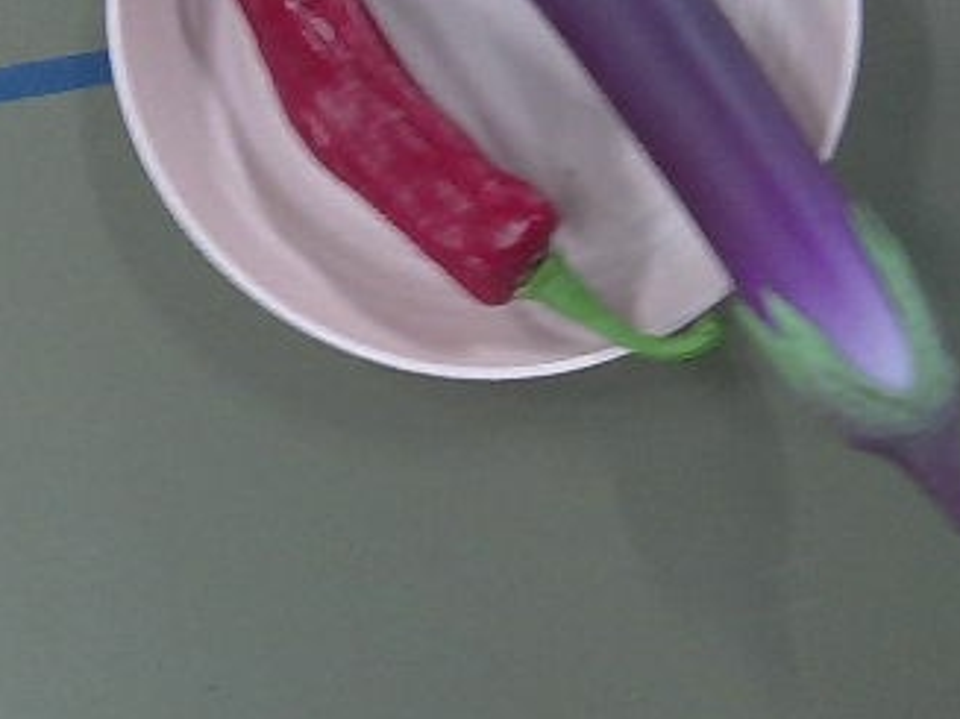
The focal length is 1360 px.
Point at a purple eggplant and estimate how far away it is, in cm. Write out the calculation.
Pixel: (832, 294)
Endpoints: (640, 137), (751, 56)
Size in the image = √((751 - 640)² + (137 - 56)²) = 137 px
Physical size ≈ 3.4 cm
Depth = focal length · physical size / size in the image = 1360 · 3.4 / 137 = 33.8 cm
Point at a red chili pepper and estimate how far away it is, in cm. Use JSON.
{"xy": [362, 112], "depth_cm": 36.5}
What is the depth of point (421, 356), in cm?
37.4
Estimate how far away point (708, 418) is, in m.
0.393
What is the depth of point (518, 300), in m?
0.373
